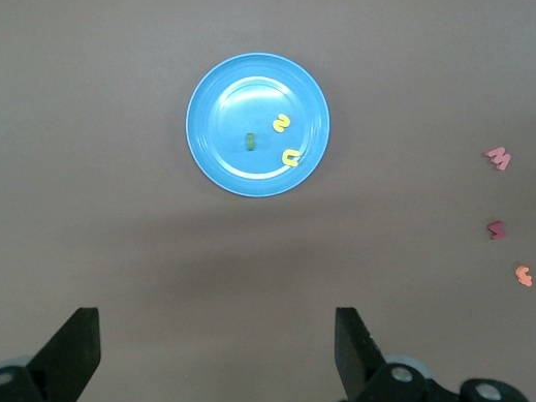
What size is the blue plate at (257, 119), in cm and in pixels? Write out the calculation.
Real span ≈ 19.9 cm
Opposite edges: (257, 53), (257, 196)
Apparent span = 196 − 53 = 143 px
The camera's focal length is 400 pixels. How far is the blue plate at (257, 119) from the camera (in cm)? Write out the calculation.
Distance from the camera = focal length × real span ÷ apparent span = 400 × 19.9 ÷ 143 = 55.7 cm
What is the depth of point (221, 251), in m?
0.596
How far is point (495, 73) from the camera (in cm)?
57.9
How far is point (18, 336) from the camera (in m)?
0.601
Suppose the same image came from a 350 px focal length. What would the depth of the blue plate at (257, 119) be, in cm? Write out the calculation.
Distance from the camera = focal length × real span ÷ apparent span = 350 × 19.9 ÷ 143 = 48.7 cm
